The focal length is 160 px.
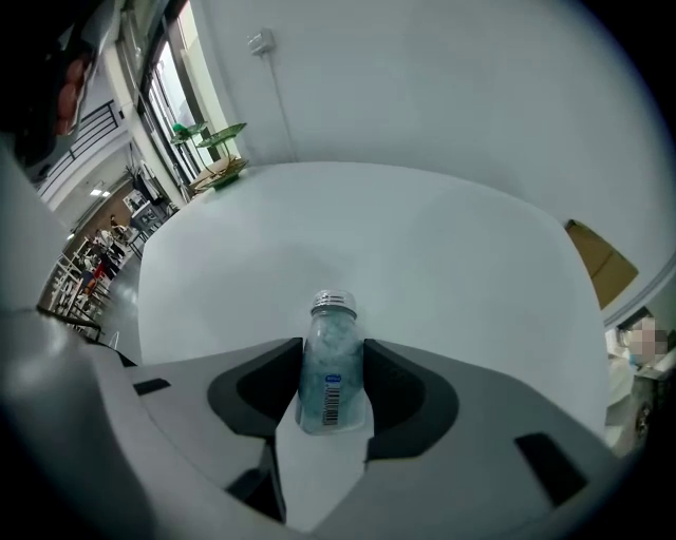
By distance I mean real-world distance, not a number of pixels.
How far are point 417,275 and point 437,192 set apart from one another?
0.201 meters

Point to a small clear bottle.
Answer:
[330, 361]

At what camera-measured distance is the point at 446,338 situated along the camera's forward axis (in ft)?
0.390

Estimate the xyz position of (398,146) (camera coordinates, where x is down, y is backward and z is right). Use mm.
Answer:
(-366, -397, 198)

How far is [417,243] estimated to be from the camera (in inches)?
7.47

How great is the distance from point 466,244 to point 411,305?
124mm

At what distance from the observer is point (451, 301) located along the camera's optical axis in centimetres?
13.8

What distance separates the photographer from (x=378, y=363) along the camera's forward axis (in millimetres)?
76

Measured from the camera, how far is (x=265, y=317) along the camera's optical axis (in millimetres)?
162

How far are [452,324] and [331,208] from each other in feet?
0.793

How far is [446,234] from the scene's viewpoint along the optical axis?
19.0 centimetres

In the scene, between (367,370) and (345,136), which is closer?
(367,370)

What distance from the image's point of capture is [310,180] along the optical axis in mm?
359

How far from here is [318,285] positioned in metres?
0.177

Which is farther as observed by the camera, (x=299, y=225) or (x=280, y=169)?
(x=280, y=169)

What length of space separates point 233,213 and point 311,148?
0.425 meters

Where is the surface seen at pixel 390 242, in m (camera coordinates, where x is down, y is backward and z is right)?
(-0.031, -0.198, 0.073)

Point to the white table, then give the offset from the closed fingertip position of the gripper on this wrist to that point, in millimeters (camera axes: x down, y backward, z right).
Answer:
(423, 253), offset (-68, -72, 116)

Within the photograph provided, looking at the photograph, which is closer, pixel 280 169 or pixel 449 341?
pixel 449 341
